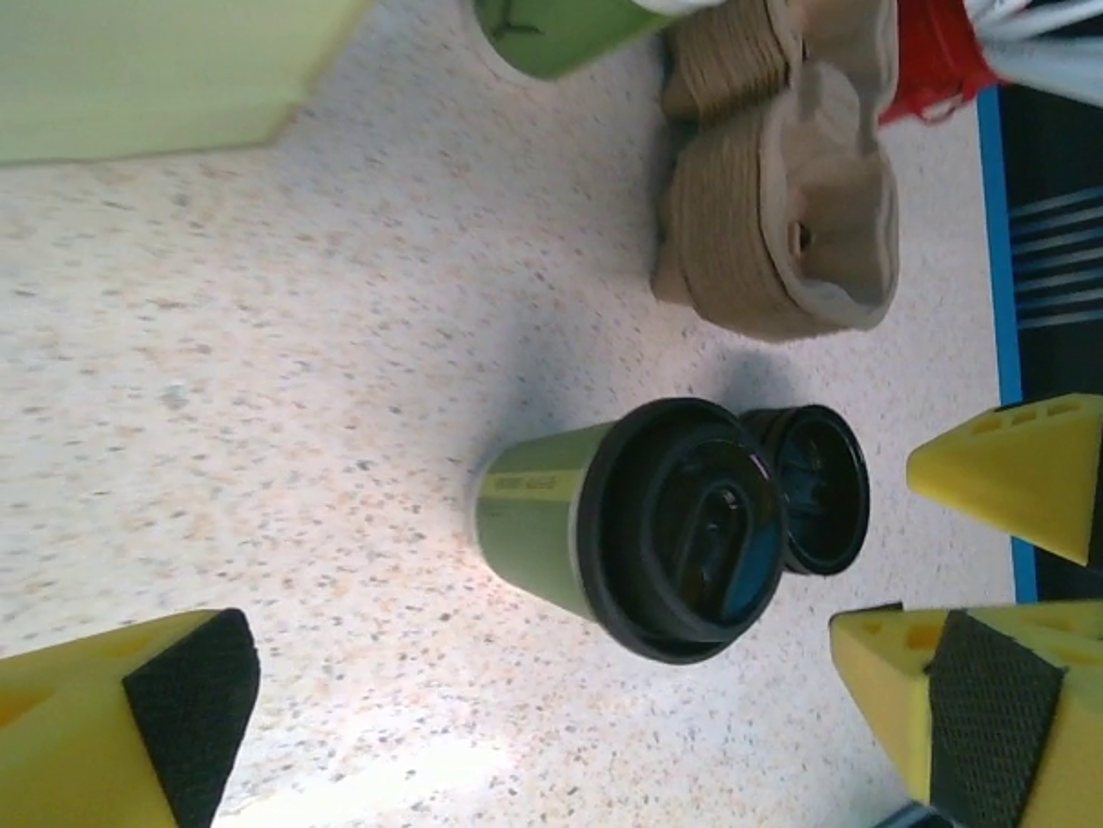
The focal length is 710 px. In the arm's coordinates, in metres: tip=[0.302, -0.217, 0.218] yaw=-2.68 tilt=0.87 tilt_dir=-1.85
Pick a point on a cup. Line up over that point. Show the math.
Cup: pixel (812, 445)
Where the gripper would land: (238, 539)
Error right in the image ≈ 0.281 m
Error up in the image ≈ 0.041 m
Image right, in the arm's axes = (cos(yaw), sin(yaw)) = (cos(-2.68), sin(-2.68)) = (-0.895, -0.445)
Image up, in the arm's axes = (-sin(yaw), cos(yaw)) = (0.445, -0.895)
Move = error right · image right + error up · image up = 0.281 · (-0.895, -0.445) + 0.041 · (0.445, -0.895) = (-0.233, -0.162) m
Target = tip + move = (0.302, -0.217) + (-0.233, -0.162) = (0.069, -0.379) m
Length of the move = √((-0.233)² + (-0.162)²) = 0.284 m
Already lined up (within 0.02 m)? 0.284 ≥ 0.02, so no
